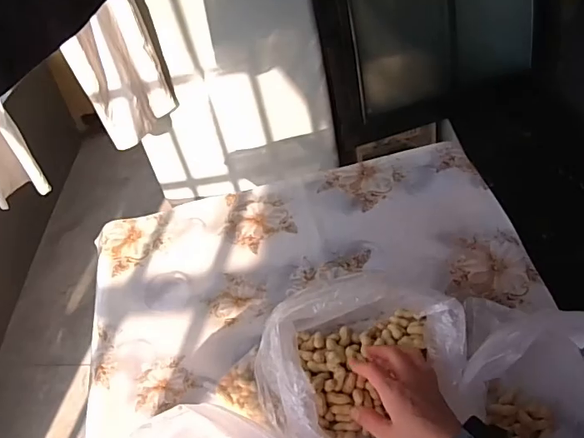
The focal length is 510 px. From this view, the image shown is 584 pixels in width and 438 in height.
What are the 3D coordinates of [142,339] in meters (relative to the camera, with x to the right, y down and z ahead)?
(-0.196, 0.163, 0.648)

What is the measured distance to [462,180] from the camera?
0.766 meters

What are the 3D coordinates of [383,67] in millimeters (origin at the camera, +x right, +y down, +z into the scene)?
(262, -412, 1354)

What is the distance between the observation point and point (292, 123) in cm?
134.2

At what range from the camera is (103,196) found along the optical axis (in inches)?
69.62

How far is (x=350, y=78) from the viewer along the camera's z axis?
1.348m

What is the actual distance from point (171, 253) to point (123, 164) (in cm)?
121.5

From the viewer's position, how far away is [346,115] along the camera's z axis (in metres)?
1.419

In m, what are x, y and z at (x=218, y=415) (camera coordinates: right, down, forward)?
(-0.067, 0.193, 0.470)

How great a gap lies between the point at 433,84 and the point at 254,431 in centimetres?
125.0

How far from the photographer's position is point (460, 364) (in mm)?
479

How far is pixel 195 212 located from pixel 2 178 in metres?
0.532

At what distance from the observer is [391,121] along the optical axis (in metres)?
1.525

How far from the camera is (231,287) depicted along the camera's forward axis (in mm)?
692

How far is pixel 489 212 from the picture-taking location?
70.6 centimetres
